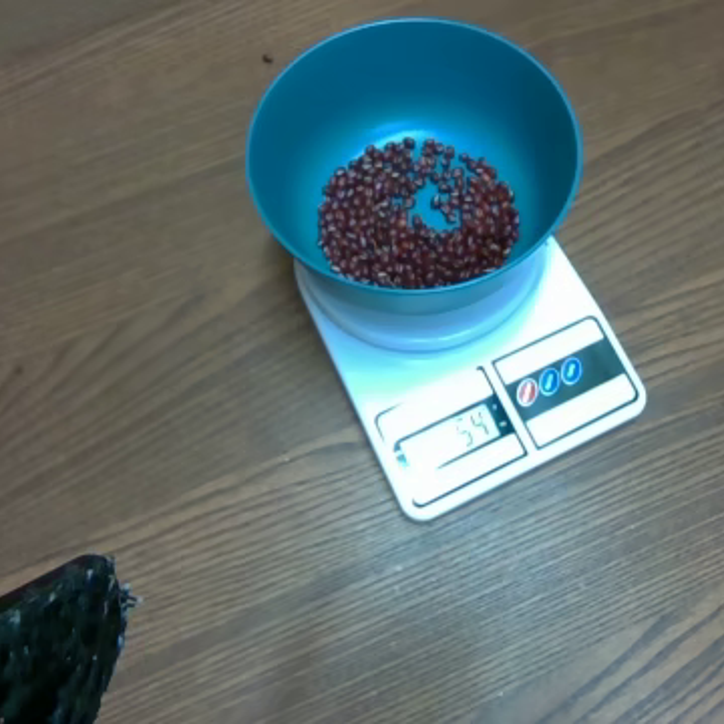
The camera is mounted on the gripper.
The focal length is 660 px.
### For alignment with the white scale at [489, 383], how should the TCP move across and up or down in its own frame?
Right: 27 mm, down: 99 mm

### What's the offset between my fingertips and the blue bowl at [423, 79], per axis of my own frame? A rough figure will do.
Left: 10 mm, up: 54 mm, forward: 342 mm

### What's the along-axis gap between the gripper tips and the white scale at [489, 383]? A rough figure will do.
253 mm

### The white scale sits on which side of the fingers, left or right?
Right

